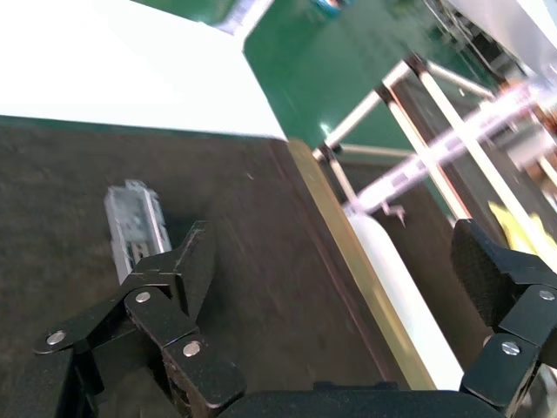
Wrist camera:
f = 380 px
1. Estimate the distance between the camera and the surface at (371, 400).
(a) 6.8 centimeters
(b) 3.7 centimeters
a
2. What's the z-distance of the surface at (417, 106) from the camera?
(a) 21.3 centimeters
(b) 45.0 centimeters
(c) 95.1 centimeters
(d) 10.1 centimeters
c
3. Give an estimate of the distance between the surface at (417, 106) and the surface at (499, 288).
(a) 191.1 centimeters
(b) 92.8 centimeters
b
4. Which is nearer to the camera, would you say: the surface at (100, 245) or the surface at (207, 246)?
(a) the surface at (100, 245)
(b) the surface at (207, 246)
b
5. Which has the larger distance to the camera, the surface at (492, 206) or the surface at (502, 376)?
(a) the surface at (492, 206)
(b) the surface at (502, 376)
a
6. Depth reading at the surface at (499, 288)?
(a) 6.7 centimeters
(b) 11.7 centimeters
b
